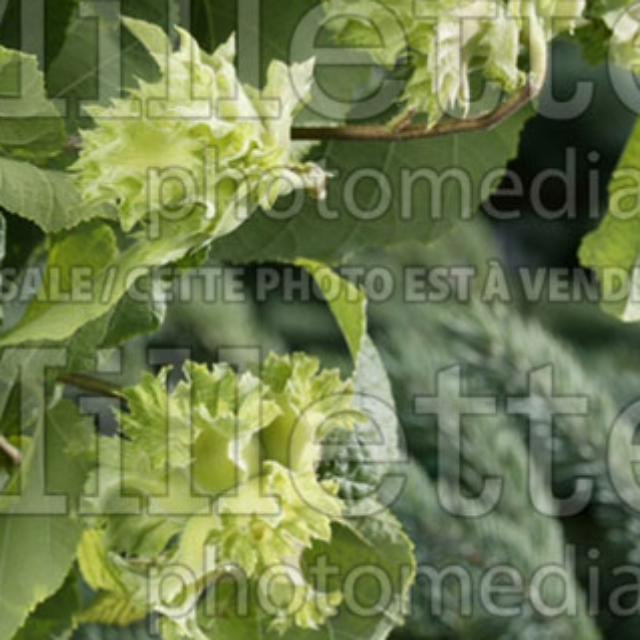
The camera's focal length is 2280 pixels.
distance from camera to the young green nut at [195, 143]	38.9 centimeters
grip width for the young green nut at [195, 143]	3.7 centimeters
